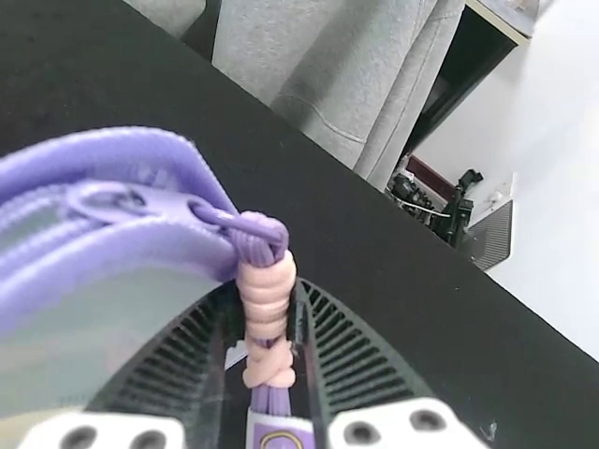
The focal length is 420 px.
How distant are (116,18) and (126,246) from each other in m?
0.42

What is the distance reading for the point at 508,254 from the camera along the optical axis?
3.716ft

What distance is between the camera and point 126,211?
0.342ft

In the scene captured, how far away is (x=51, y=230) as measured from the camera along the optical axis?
96 millimetres

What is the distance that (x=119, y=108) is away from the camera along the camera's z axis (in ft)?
1.22

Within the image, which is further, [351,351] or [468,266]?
[468,266]

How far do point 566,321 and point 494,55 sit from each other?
40.83 inches

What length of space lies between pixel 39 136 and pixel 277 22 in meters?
0.38

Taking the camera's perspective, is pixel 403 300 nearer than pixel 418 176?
Yes

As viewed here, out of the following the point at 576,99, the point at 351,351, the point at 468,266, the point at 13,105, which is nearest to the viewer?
the point at 351,351

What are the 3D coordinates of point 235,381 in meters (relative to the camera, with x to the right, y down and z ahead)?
(-0.039, 0.106, 0.280)

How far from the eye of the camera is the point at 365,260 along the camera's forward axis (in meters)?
0.40

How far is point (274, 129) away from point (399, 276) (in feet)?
0.65

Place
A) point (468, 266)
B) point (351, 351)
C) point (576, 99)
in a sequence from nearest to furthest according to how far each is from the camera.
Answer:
1. point (351, 351)
2. point (468, 266)
3. point (576, 99)

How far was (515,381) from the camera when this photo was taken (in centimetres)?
39.9

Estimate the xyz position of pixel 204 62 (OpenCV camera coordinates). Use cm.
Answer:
(-9.6, -17.0, 45.7)

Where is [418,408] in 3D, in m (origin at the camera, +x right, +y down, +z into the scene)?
(0.023, 0.035, 0.079)

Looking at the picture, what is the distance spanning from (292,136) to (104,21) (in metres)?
0.22

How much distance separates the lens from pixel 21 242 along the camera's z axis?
0.09 metres

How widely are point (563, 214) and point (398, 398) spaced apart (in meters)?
1.15

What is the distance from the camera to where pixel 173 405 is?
8.7 cm

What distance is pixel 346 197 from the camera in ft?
1.43
